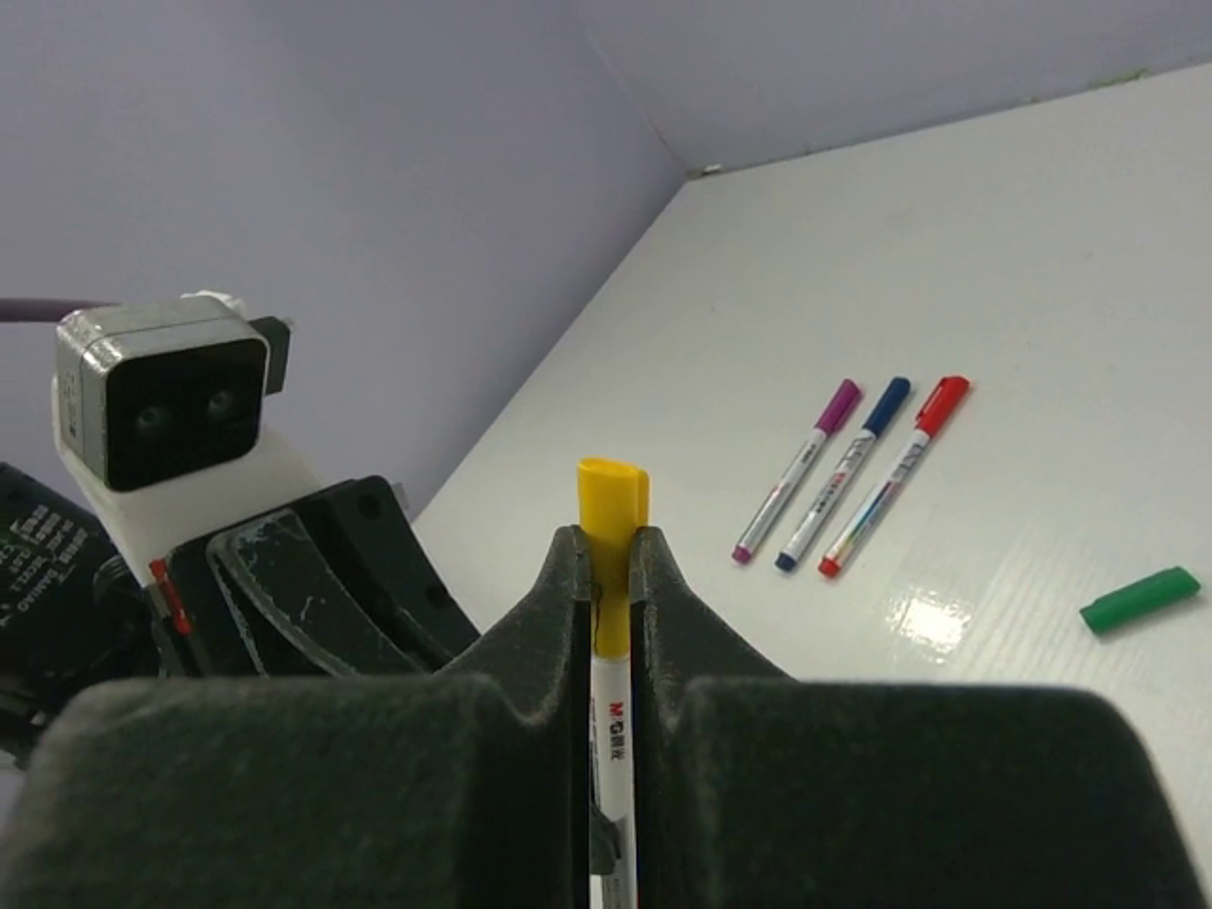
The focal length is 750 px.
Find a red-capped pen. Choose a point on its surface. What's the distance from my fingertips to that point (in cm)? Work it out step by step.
Where the fingertips would meet: at (612, 543), depth ≈ 15.0 cm
Red-capped pen: at (949, 392), depth ≈ 42.4 cm
Ahead = object depth - fingertip depth = 42.4 - 15.0 = 27.4 cm
Right of the fingertips ≈ 19.1 cm
Down from the fingertips ≈ -5.7 cm
Total distance = √(ahead² + right² + down²) = √(27.4² + 19.1² + (-5.7)²) = 33.9 cm
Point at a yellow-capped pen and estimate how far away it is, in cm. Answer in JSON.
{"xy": [612, 487], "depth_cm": 13.6}
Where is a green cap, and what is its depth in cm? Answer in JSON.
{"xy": [1171, 586], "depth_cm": 29.0}
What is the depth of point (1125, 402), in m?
0.361
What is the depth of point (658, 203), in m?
0.933
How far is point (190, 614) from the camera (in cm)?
17.6
